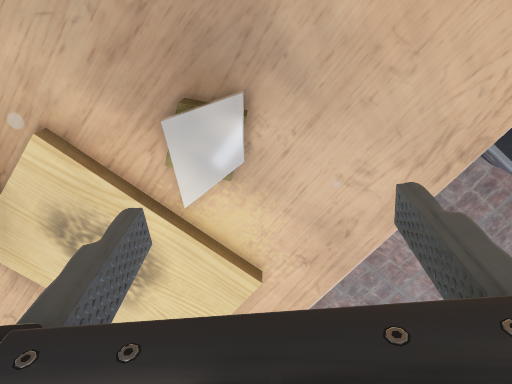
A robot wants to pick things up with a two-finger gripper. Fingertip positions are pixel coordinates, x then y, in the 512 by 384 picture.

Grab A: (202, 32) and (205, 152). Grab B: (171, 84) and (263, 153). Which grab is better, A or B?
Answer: B

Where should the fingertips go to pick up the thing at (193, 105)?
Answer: [[164, 153], [260, 137]]

